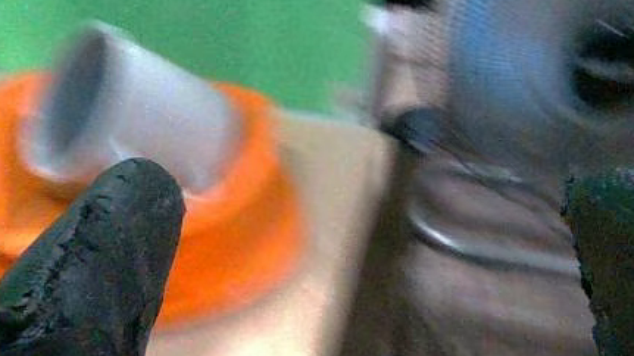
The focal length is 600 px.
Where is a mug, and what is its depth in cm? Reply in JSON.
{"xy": [130, 108], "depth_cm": 28.8}
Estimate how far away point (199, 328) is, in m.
0.280
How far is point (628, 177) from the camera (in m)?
0.089
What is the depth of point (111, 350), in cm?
7.0
